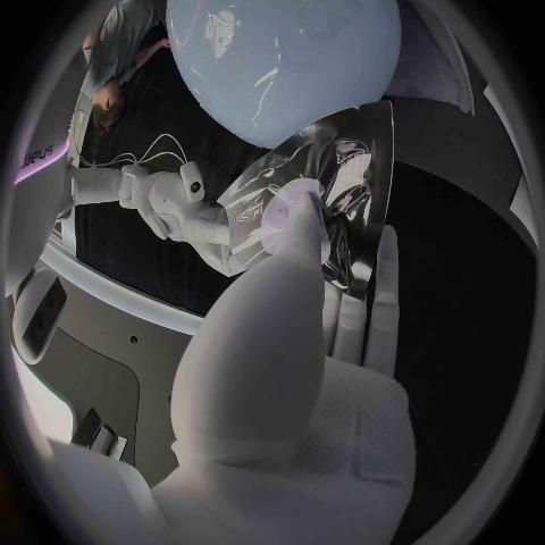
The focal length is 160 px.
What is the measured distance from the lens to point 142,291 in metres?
1.325

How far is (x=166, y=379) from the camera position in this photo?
1.066 meters

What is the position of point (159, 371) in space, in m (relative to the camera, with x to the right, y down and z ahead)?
(-1.027, 0.710, 1.059)

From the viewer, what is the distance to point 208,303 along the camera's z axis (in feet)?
5.327

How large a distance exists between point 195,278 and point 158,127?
3.698 ft

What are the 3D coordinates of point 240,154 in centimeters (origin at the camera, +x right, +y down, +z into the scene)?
(-25.6, -71.8, 103.0)

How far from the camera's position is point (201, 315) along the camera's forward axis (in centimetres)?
166.1

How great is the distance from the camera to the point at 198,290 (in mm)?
1510

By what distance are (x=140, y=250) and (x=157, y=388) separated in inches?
39.72

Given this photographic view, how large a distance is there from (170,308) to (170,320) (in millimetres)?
124

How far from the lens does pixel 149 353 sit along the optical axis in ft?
3.524

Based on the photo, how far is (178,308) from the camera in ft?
5.069

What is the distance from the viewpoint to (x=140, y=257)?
3.769ft

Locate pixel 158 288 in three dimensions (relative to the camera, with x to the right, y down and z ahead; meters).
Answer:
(-1.220, 0.134, 1.369)

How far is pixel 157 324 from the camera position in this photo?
127.4 cm
